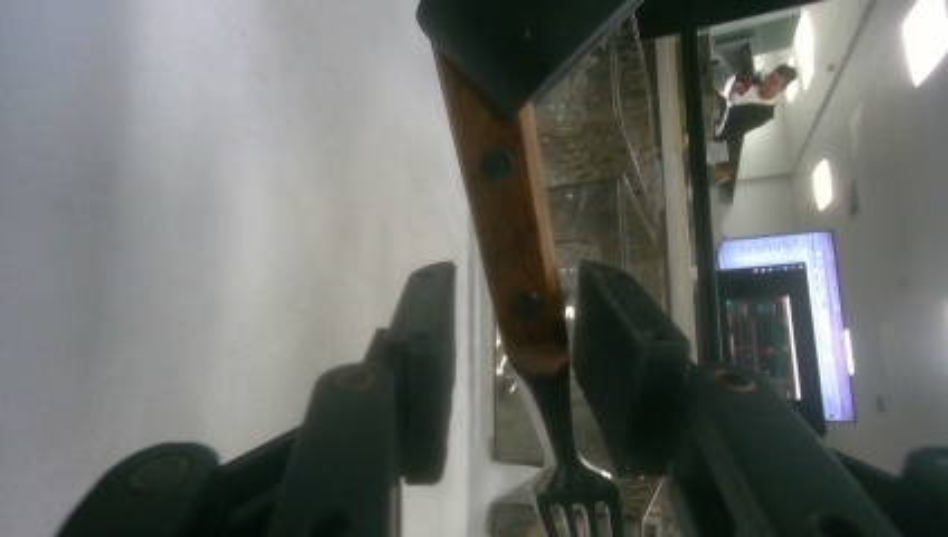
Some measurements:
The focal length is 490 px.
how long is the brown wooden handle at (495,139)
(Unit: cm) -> around 5 centimetres
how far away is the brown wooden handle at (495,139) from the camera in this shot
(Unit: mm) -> around 81 millimetres
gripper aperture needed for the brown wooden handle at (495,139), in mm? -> around 13 millimetres
